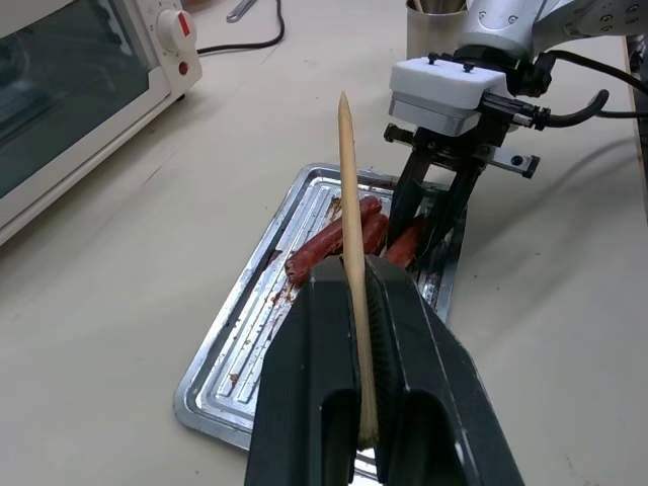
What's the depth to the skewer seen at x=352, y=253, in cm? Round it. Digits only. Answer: 9
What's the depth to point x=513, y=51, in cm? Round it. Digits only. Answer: 24
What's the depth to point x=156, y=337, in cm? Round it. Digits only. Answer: 25
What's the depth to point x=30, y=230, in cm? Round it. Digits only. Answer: 33
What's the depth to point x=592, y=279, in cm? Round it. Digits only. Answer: 26
